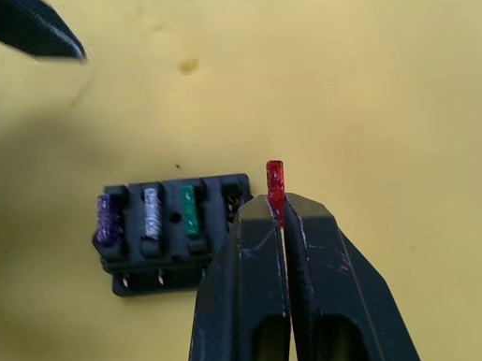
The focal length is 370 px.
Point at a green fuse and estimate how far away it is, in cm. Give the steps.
Position in the image: (189, 202)
Edges: (186, 186), (193, 237)
Apparent span = √((193 − 186)² + (237 − 186)²) = 51 px
Real span ≈ 2.1 cm
Distance from the camera = focal length × real span ÷ apparent span = 370 × 2.1 ÷ 51 = 15.2 cm
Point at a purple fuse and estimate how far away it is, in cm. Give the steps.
Position in the image: (108, 220)
Edges: (107, 245), (109, 195)
Apparent span = √((109 − 107)² + (245 − 195)²) = 50 px
Real span ≈ 2.0 cm
Distance from the camera = focal length × real span ÷ apparent span = 370 × 2.0 ÷ 50 = 14.8 cm
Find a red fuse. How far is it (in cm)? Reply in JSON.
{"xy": [276, 192], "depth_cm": 9.4}
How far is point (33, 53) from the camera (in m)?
0.153
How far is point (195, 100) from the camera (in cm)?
20.2
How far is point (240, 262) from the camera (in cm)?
6.6
